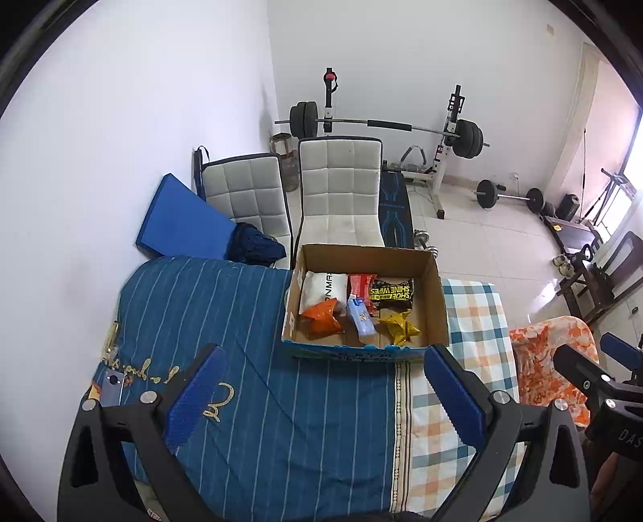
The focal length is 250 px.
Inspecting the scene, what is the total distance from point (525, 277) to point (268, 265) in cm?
196.4

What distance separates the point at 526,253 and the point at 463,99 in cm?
143.7

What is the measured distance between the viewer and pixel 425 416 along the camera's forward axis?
44.6cm

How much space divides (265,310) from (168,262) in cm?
38.1

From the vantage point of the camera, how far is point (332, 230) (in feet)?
4.038

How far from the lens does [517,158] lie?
5.807 ft

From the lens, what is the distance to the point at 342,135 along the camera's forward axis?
192.3 centimetres

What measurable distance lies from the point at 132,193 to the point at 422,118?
2.184m

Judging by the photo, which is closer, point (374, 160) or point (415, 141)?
point (374, 160)

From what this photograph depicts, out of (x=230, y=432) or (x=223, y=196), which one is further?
(x=223, y=196)

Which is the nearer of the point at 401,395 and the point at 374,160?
the point at 401,395

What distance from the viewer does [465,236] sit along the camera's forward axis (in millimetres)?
1790

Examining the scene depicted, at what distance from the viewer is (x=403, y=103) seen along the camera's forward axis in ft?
5.454

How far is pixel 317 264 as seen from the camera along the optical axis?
654mm

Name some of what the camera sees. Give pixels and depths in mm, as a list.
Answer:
- pale blue pack (361, 319): 515 mm
- white pouch (324, 289): 577 mm
- checked blue-and-orange cloth (474, 361): 502 mm
- open cardboard box (436, 305): 530 mm
- crumpled yellow wrapper (398, 327): 531 mm
- blue striped cloth (257, 361): 539 mm

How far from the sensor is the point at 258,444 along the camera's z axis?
42.1cm

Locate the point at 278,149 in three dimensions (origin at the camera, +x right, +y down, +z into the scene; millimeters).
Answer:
(-383, -1049, 1892)

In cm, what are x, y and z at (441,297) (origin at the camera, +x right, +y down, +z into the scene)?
(26.4, 5.5, 50.5)
